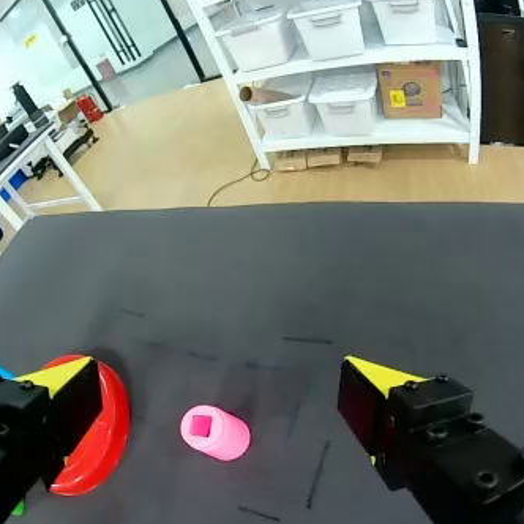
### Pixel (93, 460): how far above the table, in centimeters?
~2 centimetres.

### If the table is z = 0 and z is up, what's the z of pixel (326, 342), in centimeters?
~0 centimetres.

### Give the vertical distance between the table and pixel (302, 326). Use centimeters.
~0 centimetres.

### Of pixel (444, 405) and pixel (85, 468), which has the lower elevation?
Pixel (85, 468).

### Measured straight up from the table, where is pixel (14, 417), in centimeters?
~23 centimetres.

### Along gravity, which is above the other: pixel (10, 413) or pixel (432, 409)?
Pixel (10, 413).

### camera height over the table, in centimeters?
~28 centimetres.

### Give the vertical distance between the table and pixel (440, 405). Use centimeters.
~19 centimetres.

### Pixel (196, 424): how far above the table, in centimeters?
~5 centimetres.

